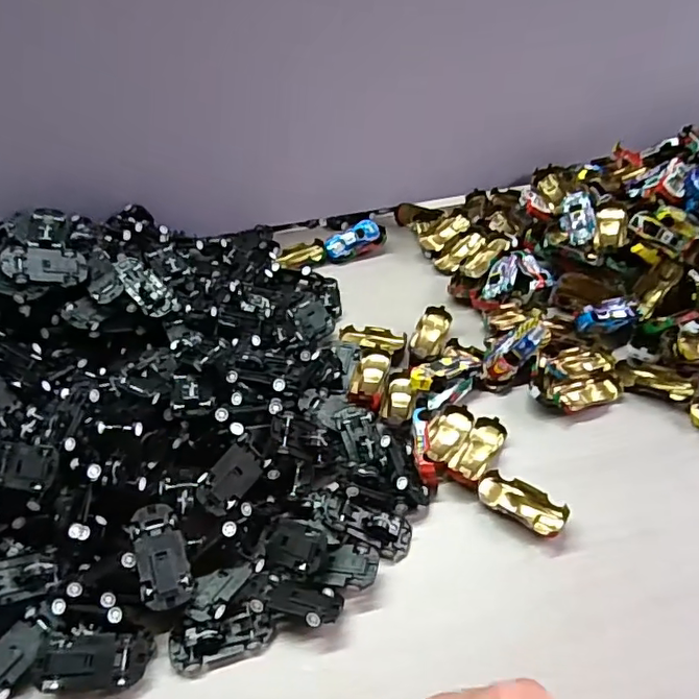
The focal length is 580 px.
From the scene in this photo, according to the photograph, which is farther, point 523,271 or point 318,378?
point 523,271

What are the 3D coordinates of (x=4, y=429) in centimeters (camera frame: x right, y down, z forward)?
(-26.1, 6.0, 44.1)

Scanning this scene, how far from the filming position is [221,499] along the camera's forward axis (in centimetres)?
40.0

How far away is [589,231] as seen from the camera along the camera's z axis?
0.567m

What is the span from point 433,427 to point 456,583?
126mm

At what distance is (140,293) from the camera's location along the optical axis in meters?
0.519

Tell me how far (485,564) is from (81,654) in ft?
0.858

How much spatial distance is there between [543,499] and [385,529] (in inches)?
4.65

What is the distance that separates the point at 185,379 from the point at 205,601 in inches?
6.36

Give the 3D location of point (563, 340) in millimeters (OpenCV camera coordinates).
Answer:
(190, -8, 517)

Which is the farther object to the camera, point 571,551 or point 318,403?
point 318,403

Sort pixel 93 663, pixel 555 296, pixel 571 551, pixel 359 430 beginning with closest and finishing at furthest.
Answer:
1. pixel 93 663
2. pixel 571 551
3. pixel 359 430
4. pixel 555 296

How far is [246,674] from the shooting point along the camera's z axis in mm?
361

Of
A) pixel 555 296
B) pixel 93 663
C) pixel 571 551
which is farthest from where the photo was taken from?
pixel 555 296

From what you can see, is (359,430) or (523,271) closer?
(359,430)

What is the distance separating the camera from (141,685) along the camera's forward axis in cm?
35.7

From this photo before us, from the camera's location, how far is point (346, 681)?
0.354 meters

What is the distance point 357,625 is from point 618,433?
253 mm

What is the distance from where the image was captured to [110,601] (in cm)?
37.0

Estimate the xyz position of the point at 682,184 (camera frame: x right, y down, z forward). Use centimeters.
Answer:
(31.4, -15.6, 54.8)

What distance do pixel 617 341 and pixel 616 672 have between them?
0.950ft

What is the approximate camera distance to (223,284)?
1.806 ft

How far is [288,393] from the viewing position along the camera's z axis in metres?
0.468
